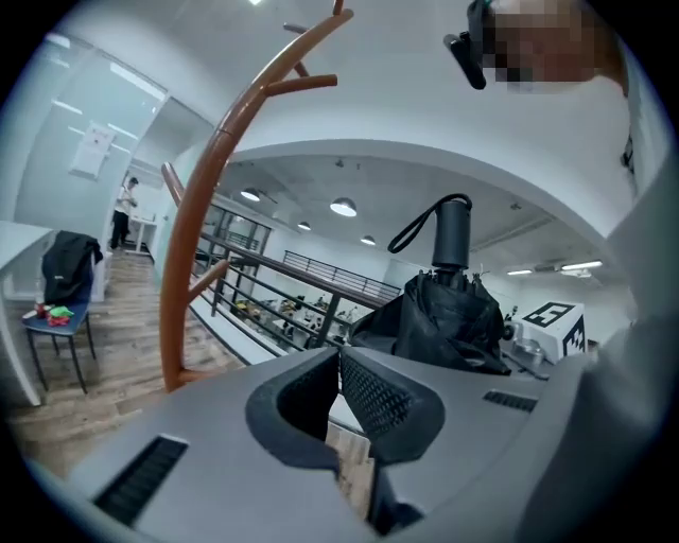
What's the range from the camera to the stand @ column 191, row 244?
roughly 0.13 m

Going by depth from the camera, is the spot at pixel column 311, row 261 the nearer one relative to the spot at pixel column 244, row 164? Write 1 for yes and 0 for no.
0

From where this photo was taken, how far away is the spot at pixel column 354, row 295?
roughly 1.13 m

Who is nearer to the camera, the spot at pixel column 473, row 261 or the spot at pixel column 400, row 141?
the spot at pixel column 400, row 141

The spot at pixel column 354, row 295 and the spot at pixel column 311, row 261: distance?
roughly 7.04 m

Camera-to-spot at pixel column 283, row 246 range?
roughly 8.44 m

